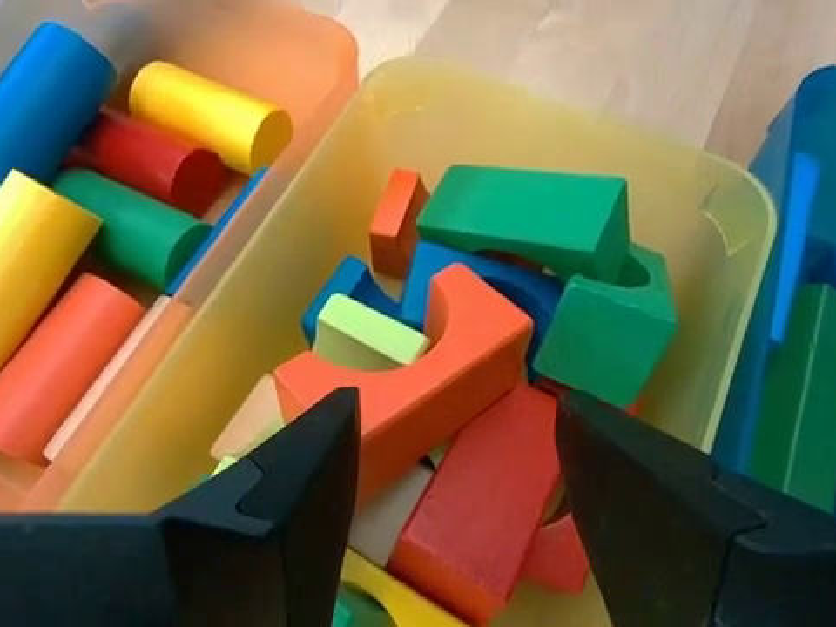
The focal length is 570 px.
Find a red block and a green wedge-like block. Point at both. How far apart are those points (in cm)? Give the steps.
Red block: pixel (460, 554), depth ~ 14.0 cm
Green wedge-like block: pixel (549, 216), depth ~ 16.5 cm
Difference in the image plane ~ 9.3 cm
Depth difference = 16.5 - 14.0 = 2.5 cm
Distance = sqrt(difference in the image plane**2 + depth difference**2) = sqrt(9.3**2 + 2.5**2) = 9.6 cm
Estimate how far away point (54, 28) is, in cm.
19.4
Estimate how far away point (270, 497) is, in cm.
6.5
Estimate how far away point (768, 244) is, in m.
0.150
